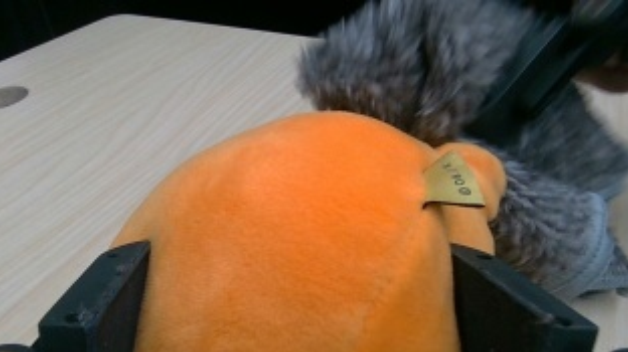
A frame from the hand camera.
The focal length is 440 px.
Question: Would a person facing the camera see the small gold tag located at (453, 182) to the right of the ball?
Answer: No

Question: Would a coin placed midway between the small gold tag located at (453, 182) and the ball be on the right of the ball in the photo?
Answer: Yes

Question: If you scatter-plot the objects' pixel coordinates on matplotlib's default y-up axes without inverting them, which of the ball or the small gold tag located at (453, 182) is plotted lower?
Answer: The small gold tag

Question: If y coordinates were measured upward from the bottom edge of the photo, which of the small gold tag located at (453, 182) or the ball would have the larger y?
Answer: The small gold tag

